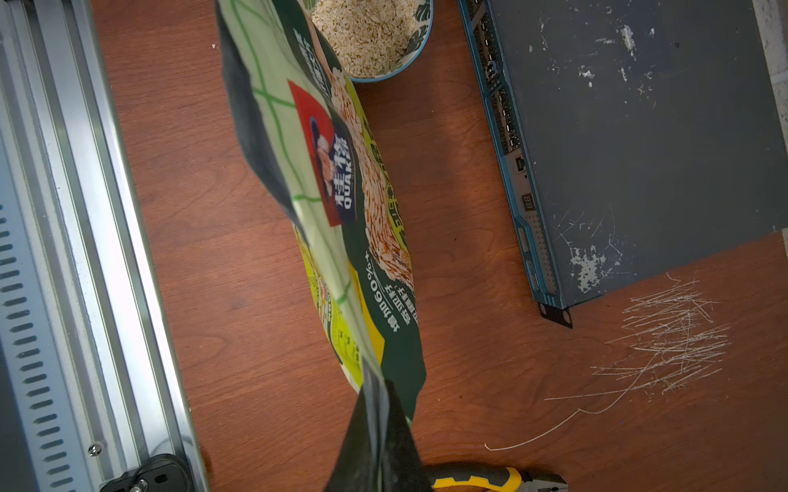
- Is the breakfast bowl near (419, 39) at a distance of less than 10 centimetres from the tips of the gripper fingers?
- No
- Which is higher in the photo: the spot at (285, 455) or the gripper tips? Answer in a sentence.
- The gripper tips are higher in the photo.
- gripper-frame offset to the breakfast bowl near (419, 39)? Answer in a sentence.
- Measured from the fingertips in the tool frame, the breakfast bowl near (419, 39) lies 3.1 centimetres right, 12.7 centimetres up and 22.4 centimetres forward.
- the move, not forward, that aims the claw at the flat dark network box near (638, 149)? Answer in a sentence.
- Move 25.1 centimetres right and 4.3 centimetres up to align with the flat dark network box near (638, 149).
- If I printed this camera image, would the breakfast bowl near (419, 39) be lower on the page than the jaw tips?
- No.
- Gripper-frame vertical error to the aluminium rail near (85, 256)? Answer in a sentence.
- The up/down move of the end effector in its own frame that lines it up with the aluminium rail near (85, 256) is 3.6 centimetres down.
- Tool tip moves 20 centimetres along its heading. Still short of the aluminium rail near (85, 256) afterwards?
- No
